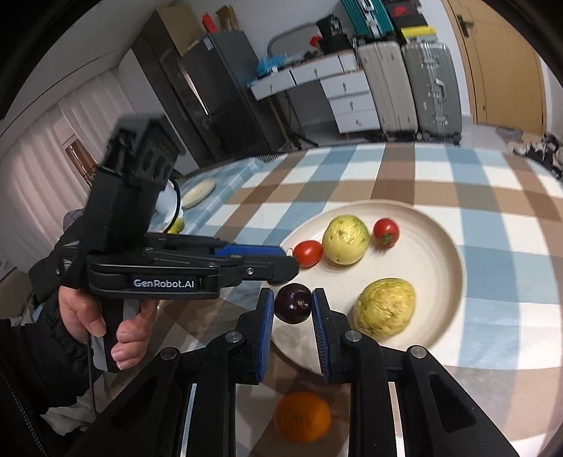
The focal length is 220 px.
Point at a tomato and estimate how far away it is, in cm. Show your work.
Pixel: (308, 252)
Edges: (301, 242), (316, 263)
Apparent size = √((316 - 301)² + (263 - 242)²) = 26 px
Physical size ≈ 3.4 cm
Distance = focal length × physical size / apparent size = 220 × 3.4 / 26 = 28.8 cm
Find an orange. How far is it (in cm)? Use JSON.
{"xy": [302, 414], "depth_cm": 13.5}
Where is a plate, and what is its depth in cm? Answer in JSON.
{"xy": [425, 256], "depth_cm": 23.3}
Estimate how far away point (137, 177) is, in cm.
9.1
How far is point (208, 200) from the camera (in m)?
0.942
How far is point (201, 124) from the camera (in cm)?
276.5
